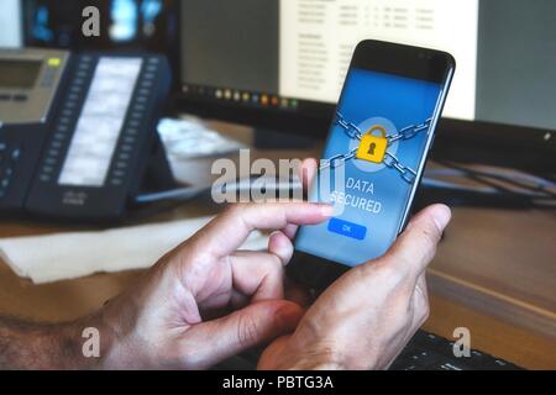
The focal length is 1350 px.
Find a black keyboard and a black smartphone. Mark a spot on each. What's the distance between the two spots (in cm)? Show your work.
Black keyboard: pixel (410, 357), depth: about 72.1 cm
Black smartphone: pixel (372, 158), depth: about 76.5 cm
Difference across the image: about 10.9 cm
Depth difference = 76.5 - 72.1 = 4.4 cm
Straight-line distance = sqrt(difference across the image^2 + depth difference^2) = sqrt(10.9^2 + 4.4^2) = 11.8 cm
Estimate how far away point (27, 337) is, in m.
0.77
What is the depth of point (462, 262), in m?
0.90
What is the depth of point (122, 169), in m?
1.04
